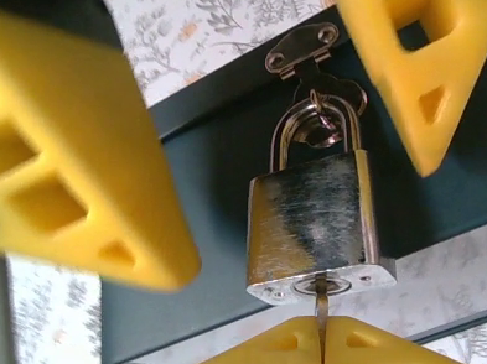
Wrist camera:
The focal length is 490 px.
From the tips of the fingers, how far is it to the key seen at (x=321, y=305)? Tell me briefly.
roughly 0.007 m
